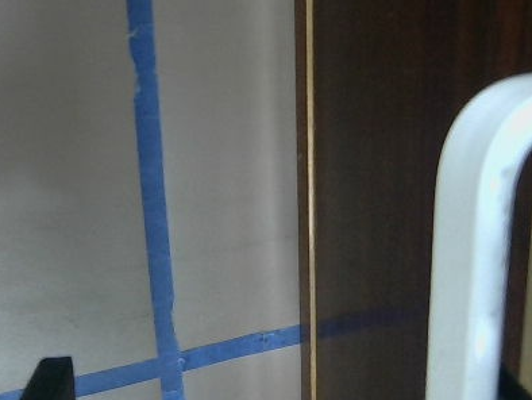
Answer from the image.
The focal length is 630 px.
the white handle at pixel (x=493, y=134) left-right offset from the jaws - Right by 43 mm.
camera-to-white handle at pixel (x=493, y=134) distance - 123 mm.
